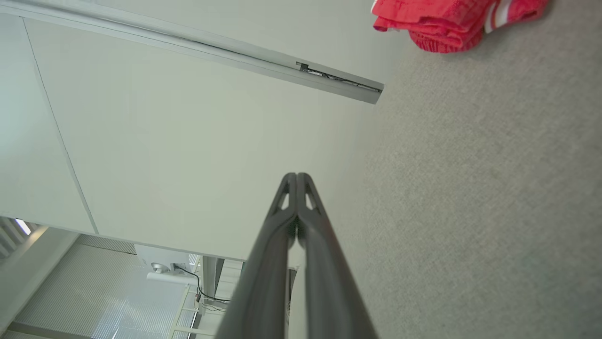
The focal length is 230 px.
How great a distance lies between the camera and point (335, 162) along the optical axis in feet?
2.660

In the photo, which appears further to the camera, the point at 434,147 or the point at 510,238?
the point at 434,147

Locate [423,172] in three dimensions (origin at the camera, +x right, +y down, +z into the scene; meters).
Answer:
(0.120, 0.005, 0.223)

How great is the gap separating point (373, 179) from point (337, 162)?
49.5 cm

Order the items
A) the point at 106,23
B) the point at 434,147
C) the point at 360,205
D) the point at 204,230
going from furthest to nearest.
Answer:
the point at 204,230 → the point at 106,23 → the point at 360,205 → the point at 434,147

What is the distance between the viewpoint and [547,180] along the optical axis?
12.5cm

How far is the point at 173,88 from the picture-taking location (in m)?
0.658

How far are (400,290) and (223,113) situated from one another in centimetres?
65.1

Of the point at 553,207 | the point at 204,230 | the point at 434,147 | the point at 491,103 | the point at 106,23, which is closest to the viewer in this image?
the point at 553,207

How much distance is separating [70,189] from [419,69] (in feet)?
4.142

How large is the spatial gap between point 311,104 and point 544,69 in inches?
22.53

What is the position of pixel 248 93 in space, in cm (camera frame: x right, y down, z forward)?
(-14.9, -21.1, 66.4)

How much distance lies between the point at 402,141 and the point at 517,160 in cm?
13.3

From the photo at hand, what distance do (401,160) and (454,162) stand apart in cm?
7.5

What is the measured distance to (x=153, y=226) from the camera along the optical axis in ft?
3.418

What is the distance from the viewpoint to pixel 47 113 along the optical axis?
2.302 feet

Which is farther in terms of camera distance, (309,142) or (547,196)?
(309,142)

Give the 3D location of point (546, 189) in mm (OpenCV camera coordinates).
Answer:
(140, 13, 125)

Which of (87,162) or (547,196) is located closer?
(547,196)

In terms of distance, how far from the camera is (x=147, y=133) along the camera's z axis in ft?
2.455

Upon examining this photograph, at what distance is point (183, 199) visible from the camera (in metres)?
0.931

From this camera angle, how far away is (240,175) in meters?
0.853

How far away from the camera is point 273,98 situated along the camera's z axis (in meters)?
0.672
